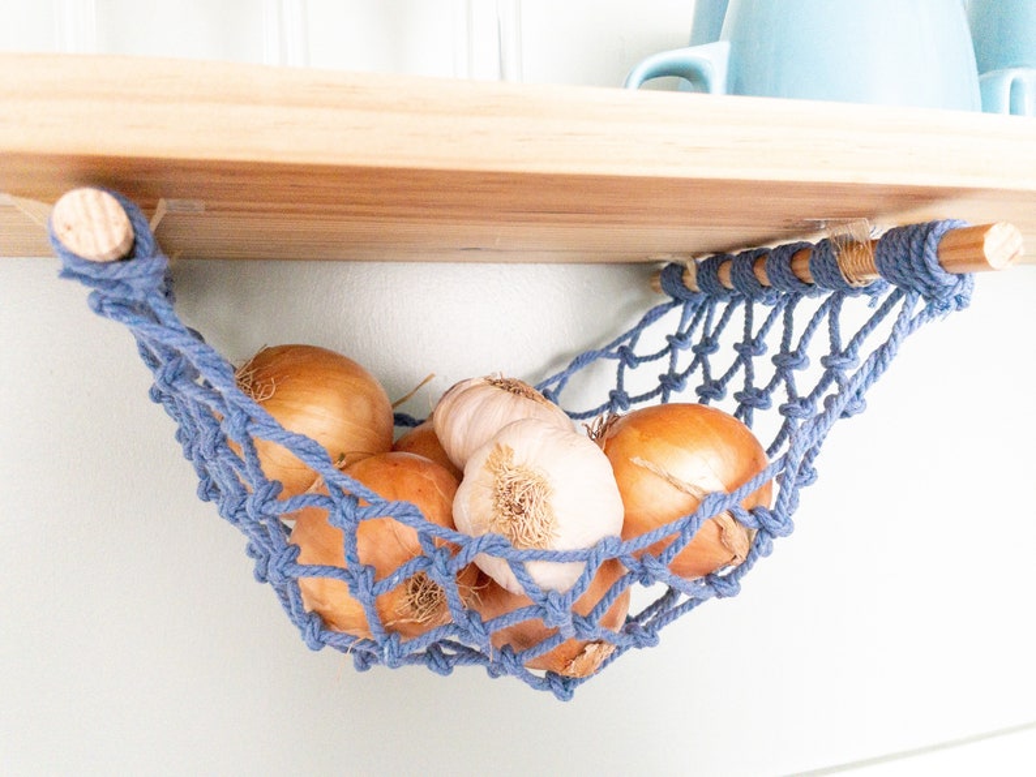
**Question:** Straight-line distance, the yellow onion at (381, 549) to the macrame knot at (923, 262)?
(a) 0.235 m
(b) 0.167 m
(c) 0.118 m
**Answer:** (a)

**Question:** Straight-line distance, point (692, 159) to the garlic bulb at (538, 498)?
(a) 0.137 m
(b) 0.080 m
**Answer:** (a)

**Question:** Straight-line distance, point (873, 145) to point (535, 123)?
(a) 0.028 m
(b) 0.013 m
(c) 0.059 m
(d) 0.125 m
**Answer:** (d)

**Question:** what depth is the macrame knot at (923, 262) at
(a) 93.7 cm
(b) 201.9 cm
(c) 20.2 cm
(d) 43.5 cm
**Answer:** (d)

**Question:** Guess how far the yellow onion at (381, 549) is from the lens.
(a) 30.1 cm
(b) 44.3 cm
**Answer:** (b)

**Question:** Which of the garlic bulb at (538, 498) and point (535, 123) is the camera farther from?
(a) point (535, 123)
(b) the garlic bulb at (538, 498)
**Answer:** (b)

